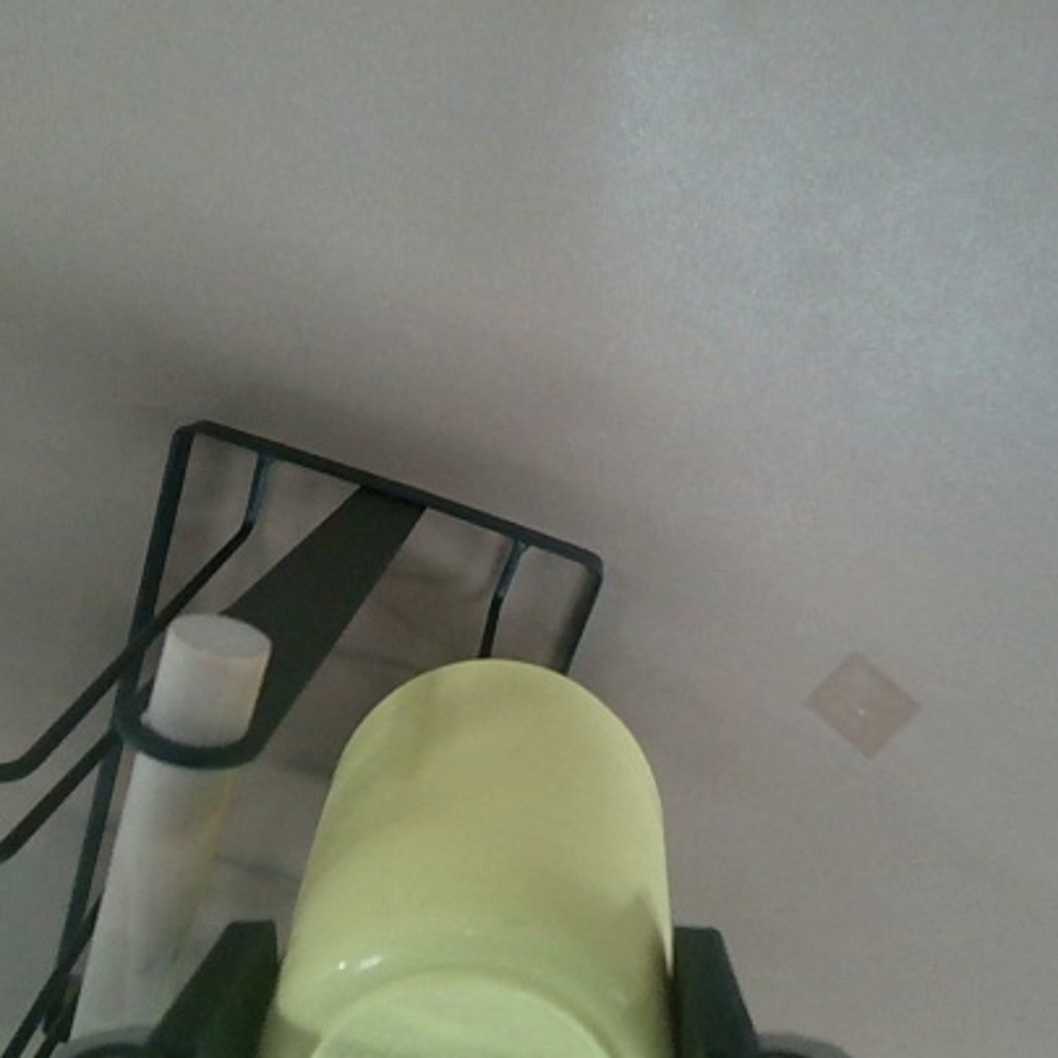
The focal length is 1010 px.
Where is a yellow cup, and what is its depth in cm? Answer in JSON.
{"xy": [479, 868], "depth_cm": 13.6}
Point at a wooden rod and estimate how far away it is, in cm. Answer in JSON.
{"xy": [205, 696], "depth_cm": 13.2}
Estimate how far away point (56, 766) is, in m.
0.332
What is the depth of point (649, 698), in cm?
31.8
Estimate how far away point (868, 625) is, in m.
0.308
